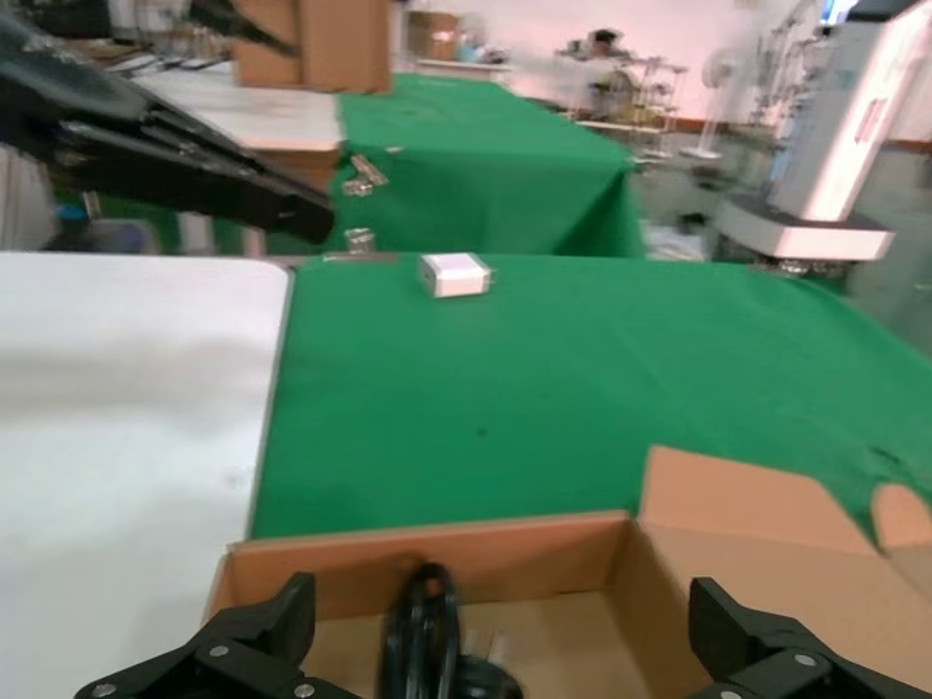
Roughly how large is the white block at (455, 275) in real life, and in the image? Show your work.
True size ~ 6.9 cm
Endpoints: (421, 275), (491, 275)
Size in pixels = 491 - 421 = 70 px
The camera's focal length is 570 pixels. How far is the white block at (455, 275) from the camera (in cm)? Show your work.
Depth = focal length * true size / size in pixels = 570 * 6.9 / 70 = 56.2 cm
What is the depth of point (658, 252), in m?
2.866
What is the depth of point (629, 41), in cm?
504.2
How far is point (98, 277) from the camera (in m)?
0.520
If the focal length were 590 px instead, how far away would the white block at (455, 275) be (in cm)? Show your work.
Depth = focal length * true size / size in pixels = 590 * 6.9 / 70 = 58.2 cm
